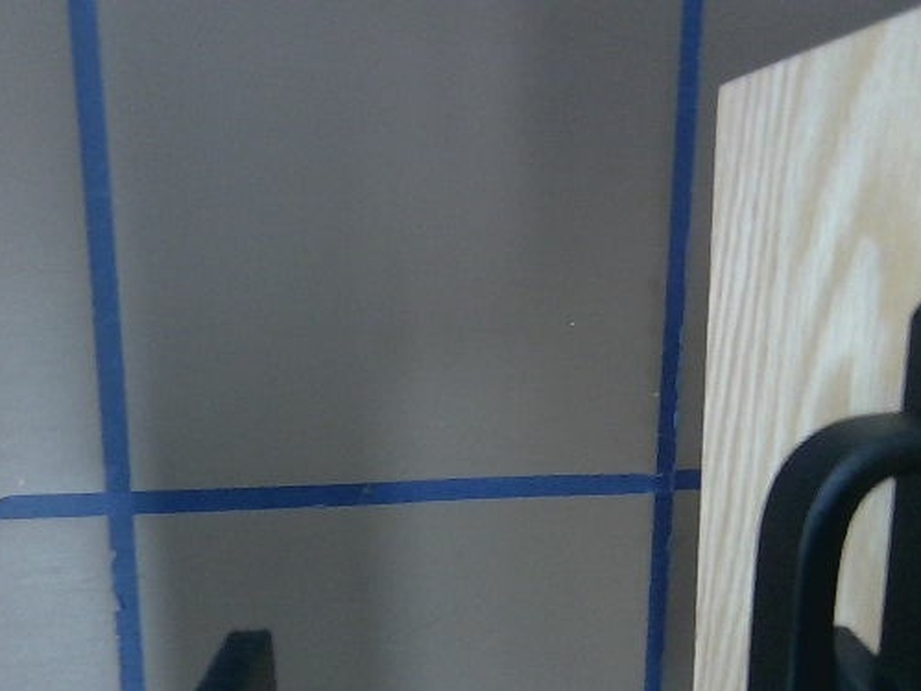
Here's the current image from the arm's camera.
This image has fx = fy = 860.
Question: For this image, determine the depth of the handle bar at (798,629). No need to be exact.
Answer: 0.13 m

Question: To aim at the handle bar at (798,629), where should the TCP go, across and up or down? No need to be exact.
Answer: 0.04 m right / 0.02 m up

